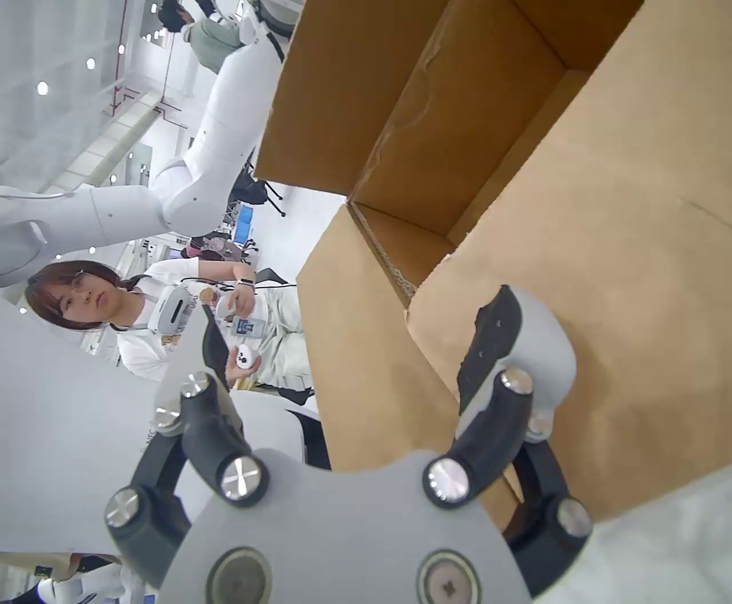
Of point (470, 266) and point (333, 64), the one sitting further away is point (333, 64).
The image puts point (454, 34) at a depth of 21.8 centimetres.
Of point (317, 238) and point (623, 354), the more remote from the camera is point (317, 238).
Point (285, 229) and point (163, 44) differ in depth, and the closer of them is point (285, 229).
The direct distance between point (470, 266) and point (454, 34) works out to 22.7 centimetres.
